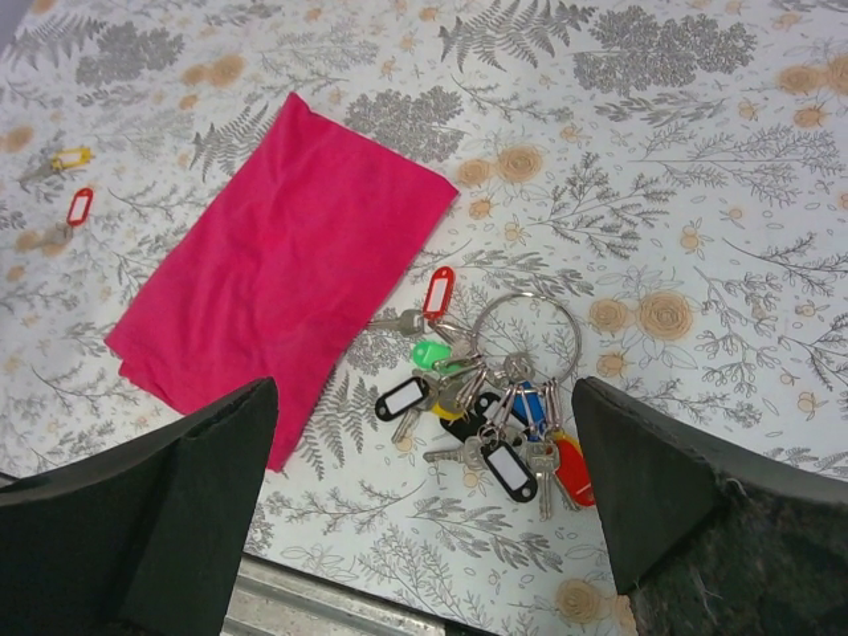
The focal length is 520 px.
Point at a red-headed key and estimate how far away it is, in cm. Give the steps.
Position in the image: (437, 301)
Endpoints: (432, 319), (446, 266)
Span in the image = sqrt((446 - 432)^2 + (319 - 266)^2) = 55 px
Real span: about 4.7 cm
Depth = focal length * real span / span in the image = 520 * 4.7 / 55 = 44.4 cm
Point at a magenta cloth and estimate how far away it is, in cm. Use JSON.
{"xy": [286, 265], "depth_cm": 45.8}
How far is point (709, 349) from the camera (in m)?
0.374
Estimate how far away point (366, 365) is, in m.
0.428
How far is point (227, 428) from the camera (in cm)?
11.3
